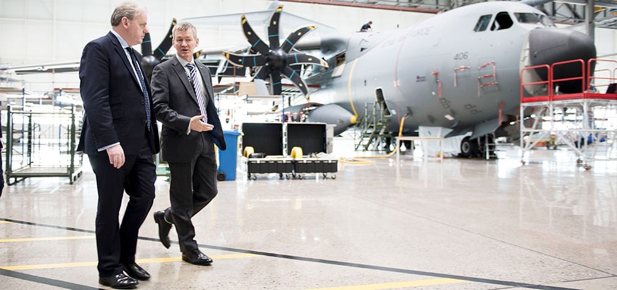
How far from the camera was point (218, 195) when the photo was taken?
645 centimetres

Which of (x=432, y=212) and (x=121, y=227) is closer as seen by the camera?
(x=121, y=227)

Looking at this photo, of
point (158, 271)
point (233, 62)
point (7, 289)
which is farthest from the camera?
point (233, 62)

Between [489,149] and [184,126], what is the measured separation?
1322 centimetres

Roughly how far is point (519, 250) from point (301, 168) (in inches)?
213

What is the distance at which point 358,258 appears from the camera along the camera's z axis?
10.6 ft

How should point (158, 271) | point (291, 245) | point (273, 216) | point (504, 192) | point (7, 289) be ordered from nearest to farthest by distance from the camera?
point (7, 289), point (158, 271), point (291, 245), point (273, 216), point (504, 192)

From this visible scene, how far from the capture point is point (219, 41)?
33.6m

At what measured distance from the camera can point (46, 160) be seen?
1319 cm

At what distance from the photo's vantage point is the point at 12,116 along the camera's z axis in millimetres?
7660

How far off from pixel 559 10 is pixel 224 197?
33726mm

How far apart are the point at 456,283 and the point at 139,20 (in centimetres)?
257

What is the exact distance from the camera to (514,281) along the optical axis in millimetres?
2701

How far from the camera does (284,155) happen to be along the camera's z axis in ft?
29.7

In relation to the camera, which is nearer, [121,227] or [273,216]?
[121,227]

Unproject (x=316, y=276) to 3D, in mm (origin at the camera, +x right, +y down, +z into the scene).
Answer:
(50, 845, 2830)

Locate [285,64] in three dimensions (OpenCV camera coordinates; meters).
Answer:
(-0.77, -2.74, 14.96)

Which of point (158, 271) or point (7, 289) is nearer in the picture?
point (7, 289)

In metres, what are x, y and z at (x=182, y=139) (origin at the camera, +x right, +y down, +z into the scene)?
(-0.90, -0.04, 3.14)

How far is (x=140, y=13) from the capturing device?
2768 millimetres

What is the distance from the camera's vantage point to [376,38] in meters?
16.3

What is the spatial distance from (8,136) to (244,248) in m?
6.05

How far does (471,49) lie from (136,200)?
10634 mm
